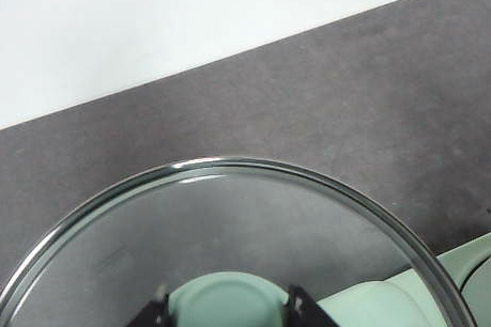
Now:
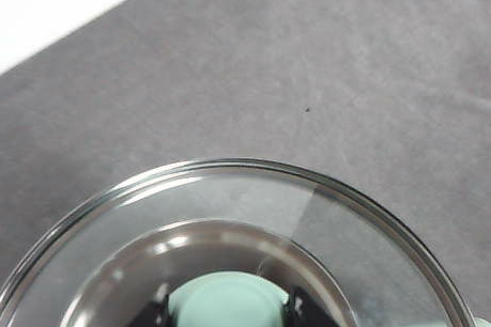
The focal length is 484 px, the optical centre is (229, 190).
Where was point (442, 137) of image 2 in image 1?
out of view
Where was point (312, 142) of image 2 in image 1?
out of view
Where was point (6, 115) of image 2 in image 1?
[361, 53]
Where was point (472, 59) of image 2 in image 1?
out of view
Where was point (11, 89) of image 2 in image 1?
[366, 30]
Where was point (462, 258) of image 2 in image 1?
out of view
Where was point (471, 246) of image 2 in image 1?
out of view
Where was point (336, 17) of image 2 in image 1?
out of view
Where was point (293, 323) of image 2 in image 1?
on the gripper
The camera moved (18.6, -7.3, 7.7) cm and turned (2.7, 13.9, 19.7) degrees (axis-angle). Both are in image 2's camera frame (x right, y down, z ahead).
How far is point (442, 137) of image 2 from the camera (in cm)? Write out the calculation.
Same point in image 1: out of view, so can't triangulate
Depth by eye: about 50.6 cm
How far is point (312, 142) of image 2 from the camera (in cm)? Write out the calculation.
Same point in image 1: out of view, so can't triangulate
Depth by eye: about 49.7 cm
